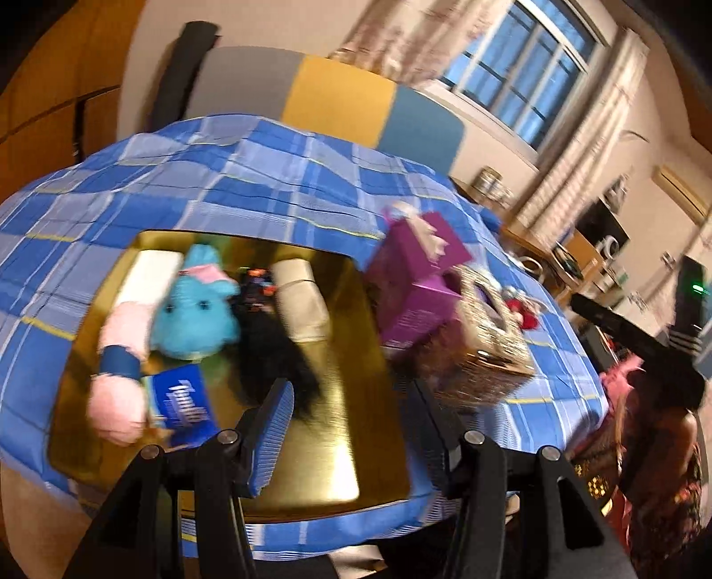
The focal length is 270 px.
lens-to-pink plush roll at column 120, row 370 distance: 15.9 cm.
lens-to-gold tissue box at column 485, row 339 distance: 23.6 cm.
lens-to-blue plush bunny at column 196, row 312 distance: 19.6 cm.
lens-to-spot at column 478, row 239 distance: 68.9 cm.
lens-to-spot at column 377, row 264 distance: 29.4 cm.
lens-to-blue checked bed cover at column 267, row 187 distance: 49.8 cm.
